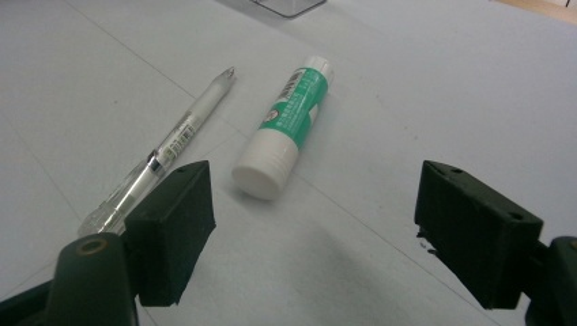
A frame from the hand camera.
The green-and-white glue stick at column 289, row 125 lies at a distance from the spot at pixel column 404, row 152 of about 7.3 centimetres.
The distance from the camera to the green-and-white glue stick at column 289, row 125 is 15.1 centimetres.
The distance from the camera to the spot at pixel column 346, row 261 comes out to 13.5 centimetres.
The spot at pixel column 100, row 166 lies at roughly 16.3 centimetres from the camera.
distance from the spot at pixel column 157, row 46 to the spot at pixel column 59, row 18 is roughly 10.5 centimetres
